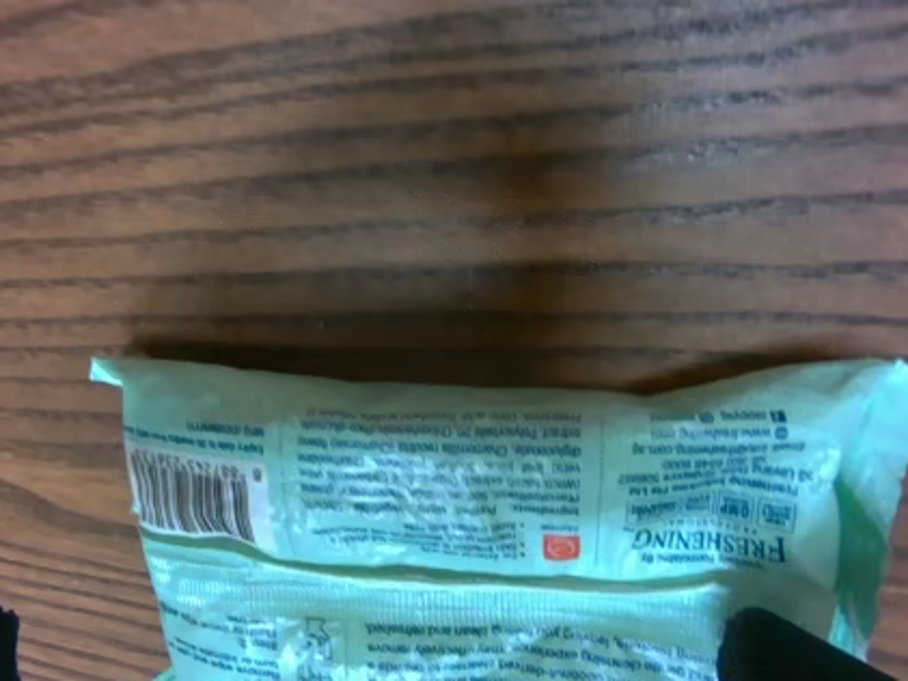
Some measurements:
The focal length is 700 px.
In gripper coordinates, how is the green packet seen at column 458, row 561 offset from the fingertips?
0.4 inches to the right; 0.1 inches up; 0.6 inches forward.
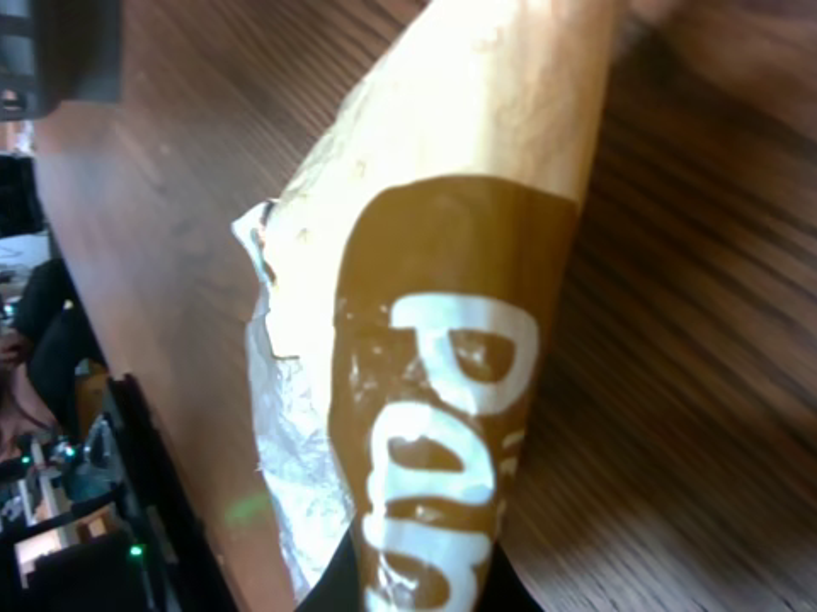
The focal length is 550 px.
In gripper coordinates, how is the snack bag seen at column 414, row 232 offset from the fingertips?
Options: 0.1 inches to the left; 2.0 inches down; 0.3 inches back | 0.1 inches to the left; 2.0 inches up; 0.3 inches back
0.1 inches to the left; 2.0 inches up; 0.3 inches back
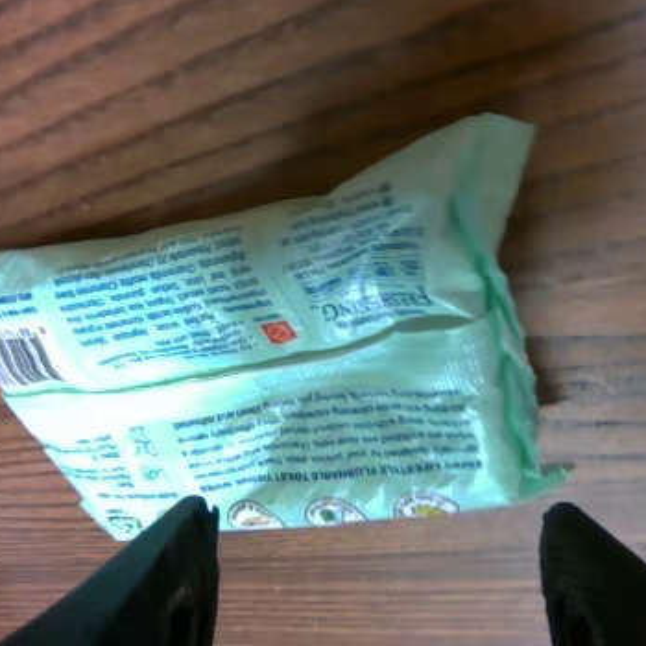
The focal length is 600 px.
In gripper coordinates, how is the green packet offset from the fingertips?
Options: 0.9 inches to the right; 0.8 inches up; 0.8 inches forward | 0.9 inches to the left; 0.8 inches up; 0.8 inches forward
0.9 inches to the left; 0.8 inches up; 0.8 inches forward
